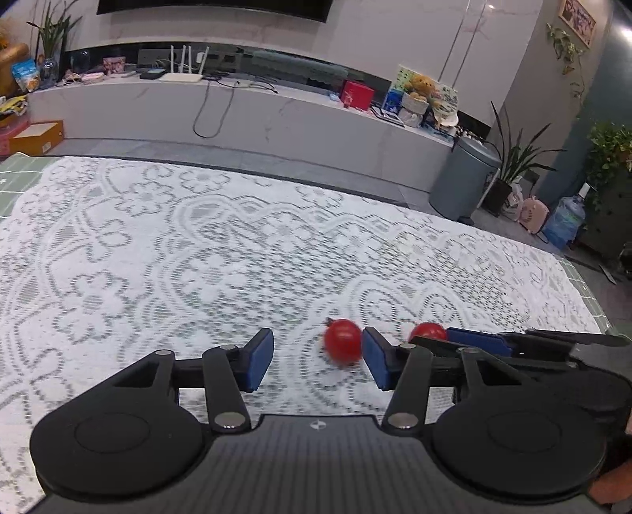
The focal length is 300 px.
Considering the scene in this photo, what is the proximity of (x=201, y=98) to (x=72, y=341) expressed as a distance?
1306mm

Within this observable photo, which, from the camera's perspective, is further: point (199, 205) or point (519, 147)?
point (519, 147)

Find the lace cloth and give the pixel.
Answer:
(177,237)

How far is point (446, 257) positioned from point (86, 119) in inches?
67.28

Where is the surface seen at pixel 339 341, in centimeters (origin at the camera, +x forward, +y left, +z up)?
(18.9, -1.5, -5.1)

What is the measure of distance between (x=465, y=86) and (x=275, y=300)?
181.5 centimetres

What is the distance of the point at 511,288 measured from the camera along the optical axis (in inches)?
13.10

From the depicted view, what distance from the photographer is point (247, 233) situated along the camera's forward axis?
10.81 inches

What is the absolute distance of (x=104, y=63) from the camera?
3.436 feet

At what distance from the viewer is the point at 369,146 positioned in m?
1.36

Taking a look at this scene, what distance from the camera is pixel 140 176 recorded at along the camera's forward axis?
0.975 ft

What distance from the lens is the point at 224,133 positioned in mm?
1254

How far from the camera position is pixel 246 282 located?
23.1cm

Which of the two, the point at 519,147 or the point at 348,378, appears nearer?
the point at 348,378

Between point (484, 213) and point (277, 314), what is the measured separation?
6.117ft

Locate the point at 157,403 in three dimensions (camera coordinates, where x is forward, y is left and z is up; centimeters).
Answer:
(6.0, 4.0, -3.5)

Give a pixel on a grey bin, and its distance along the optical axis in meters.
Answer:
[462,182], 1.284 meters

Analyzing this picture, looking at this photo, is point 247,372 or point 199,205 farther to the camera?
point 199,205

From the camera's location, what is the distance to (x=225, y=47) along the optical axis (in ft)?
3.80
